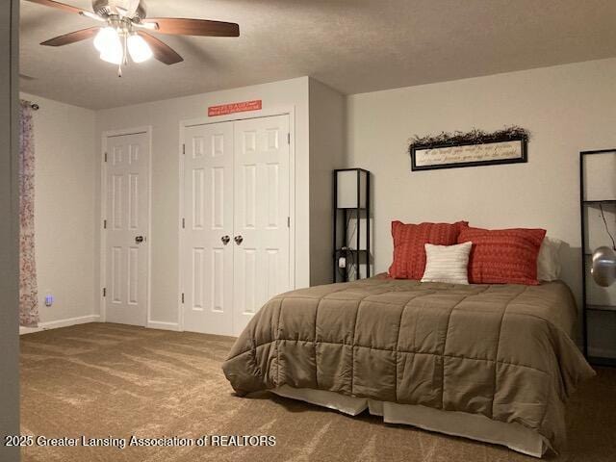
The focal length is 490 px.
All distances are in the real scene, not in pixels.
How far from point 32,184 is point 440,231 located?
402 cm

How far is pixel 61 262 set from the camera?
17.6ft

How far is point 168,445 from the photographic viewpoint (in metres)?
2.27

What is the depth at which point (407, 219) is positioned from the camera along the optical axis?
185 inches

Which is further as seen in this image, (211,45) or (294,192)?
(294,192)

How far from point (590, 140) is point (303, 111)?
239 centimetres

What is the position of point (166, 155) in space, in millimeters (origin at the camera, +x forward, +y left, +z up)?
(5234, 1492, 800)

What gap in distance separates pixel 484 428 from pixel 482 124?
9.57 feet

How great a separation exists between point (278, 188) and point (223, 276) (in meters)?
1.05

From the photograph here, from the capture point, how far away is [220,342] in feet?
14.7

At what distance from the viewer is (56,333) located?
495 cm

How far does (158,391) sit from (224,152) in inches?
99.5

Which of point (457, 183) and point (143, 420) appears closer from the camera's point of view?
point (143, 420)

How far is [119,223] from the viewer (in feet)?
18.2

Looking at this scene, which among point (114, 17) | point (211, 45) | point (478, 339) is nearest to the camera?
point (478, 339)

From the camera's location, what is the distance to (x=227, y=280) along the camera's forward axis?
482 cm

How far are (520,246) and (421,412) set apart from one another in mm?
1714

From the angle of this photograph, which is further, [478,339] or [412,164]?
[412,164]

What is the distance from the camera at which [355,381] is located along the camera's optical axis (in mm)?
2518

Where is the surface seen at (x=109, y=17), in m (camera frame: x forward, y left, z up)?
(2.74, 1.10, 1.18)

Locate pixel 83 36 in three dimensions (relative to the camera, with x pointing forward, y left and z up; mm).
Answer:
(2973, 1351, 1171)

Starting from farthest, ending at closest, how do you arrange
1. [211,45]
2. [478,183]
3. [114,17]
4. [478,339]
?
[478,183] → [211,45] → [114,17] → [478,339]

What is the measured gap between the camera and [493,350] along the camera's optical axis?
86.8 inches
